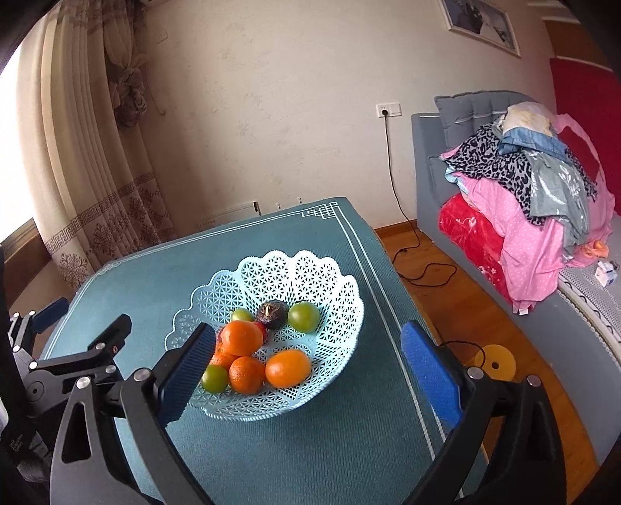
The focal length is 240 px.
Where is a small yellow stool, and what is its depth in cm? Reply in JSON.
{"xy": [499, 365], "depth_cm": 59.1}
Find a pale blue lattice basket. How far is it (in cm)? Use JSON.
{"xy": [309, 277], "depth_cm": 28.9}
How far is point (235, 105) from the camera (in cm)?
113.6
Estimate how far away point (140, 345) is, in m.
0.28
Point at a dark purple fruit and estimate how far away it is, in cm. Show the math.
Pixel: (272, 312)
Edges: (270, 329), (273, 300)
Size in pixels = √((273 − 270)² + (329 − 300)²) = 29 px
Real size ≈ 3.4 cm
Distance from the camera = focal length × real size / size in pixels = 240 × 3.4 / 29 = 28.1 cm
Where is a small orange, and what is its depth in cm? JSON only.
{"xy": [247, 372], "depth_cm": 19.4}
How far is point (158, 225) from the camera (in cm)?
128.9
